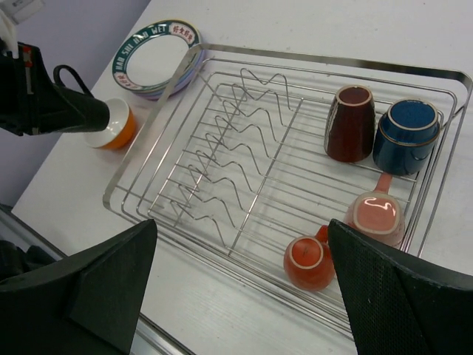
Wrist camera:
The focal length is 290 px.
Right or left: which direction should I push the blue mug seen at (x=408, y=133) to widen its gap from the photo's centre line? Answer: Right.
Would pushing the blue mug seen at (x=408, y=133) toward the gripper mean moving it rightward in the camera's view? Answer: No.
